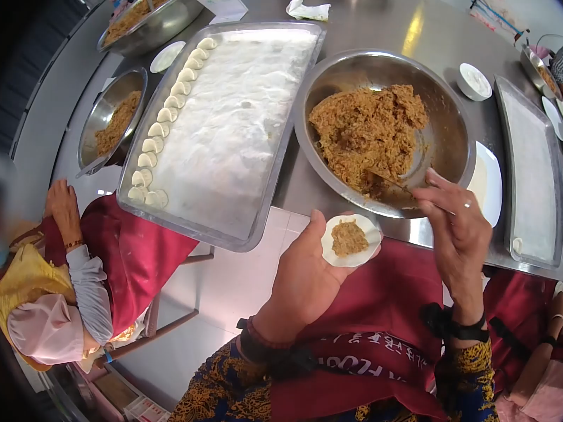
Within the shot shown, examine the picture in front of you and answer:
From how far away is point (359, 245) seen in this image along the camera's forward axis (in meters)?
0.254

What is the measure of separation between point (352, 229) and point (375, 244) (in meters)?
0.036

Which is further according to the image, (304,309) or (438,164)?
(438,164)

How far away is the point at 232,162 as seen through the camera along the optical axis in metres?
0.364

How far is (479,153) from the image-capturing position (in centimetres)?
27.5

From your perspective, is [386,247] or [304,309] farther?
[386,247]

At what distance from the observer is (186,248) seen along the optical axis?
0.546 metres

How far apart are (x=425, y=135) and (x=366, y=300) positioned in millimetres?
336

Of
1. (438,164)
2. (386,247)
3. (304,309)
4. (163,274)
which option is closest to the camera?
(304,309)

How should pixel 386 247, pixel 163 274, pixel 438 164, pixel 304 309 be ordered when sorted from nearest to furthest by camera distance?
pixel 304 309 < pixel 438 164 < pixel 386 247 < pixel 163 274

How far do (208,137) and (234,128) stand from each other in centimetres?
5.6

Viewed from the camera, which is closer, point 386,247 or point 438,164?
point 438,164

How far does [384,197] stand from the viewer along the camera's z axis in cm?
29.5

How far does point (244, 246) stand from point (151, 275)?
319 mm

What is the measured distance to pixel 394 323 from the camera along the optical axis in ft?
0.965

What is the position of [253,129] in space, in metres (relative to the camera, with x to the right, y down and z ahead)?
(-0.052, -0.145, 0.366)

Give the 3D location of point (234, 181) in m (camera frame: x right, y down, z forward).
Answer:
(-0.079, -0.049, 0.357)

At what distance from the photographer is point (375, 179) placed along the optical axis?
292mm

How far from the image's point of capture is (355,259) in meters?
0.246

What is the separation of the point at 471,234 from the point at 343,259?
0.153 meters

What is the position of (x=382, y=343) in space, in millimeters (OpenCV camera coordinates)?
(159, 218, 275)

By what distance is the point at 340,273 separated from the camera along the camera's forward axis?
24.8cm

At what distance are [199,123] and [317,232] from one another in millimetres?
330
